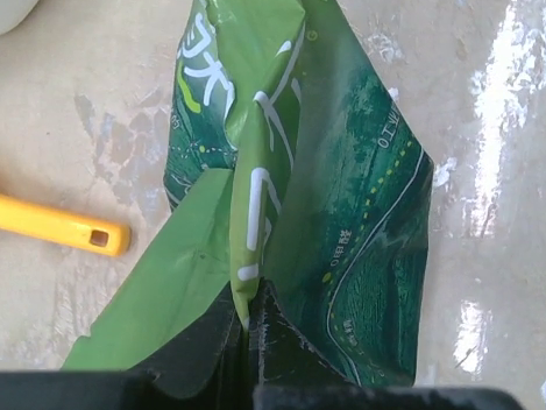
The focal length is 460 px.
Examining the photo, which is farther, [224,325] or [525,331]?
[525,331]

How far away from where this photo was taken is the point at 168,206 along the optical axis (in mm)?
323

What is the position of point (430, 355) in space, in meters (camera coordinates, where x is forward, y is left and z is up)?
(0.281, -0.099, -0.095)

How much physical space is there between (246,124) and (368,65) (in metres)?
0.062

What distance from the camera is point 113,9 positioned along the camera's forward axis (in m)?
0.335

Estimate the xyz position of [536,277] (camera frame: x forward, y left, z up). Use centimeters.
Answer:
(26.8, -15.8, -4.4)

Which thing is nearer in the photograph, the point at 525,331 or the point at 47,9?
the point at 525,331

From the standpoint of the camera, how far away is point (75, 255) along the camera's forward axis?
34.1 cm

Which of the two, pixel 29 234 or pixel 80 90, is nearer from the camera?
pixel 29 234

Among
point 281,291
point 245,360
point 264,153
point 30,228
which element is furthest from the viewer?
point 30,228

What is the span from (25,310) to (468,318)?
12.73 inches

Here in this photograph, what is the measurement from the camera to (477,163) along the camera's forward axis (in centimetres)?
27.6

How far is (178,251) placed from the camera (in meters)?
0.161

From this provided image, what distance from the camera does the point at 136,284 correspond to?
0.155 m

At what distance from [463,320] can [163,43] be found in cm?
27.5

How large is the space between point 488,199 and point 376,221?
13.3 cm

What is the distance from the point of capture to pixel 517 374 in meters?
0.269

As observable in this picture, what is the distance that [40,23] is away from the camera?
13.74 inches

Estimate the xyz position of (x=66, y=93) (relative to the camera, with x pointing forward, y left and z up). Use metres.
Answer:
(0.344, 0.156, 0.084)

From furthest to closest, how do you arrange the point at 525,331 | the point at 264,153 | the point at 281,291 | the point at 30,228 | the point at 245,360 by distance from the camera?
1. the point at 30,228
2. the point at 525,331
3. the point at 281,291
4. the point at 264,153
5. the point at 245,360

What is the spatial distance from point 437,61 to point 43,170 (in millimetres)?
293

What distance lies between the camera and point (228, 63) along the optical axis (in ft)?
0.480

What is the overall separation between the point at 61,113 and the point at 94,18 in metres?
0.075
